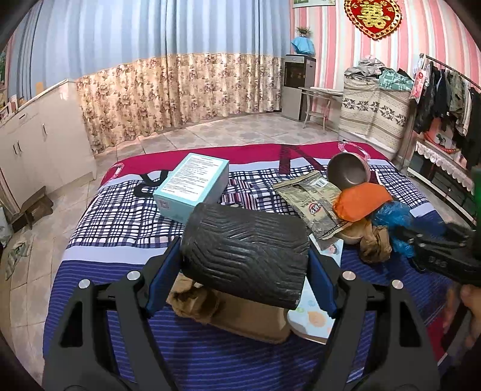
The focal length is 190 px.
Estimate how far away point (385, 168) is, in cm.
35.9
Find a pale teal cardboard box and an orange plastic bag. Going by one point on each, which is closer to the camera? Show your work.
Pale teal cardboard box: pixel (192, 186), depth ≈ 23.7 cm
Orange plastic bag: pixel (360, 201), depth ≈ 21.0 cm
Compare the depths: 21.0 < 23.7
Closer: orange plastic bag
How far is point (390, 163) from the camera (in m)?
0.386
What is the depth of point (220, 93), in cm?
223.8
